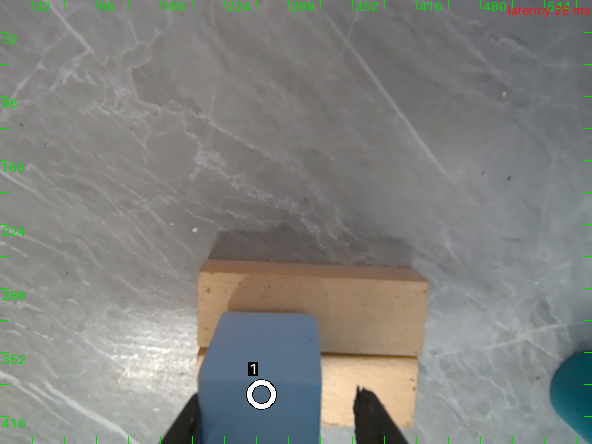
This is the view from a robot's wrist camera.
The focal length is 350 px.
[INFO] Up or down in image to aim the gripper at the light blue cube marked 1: Up.
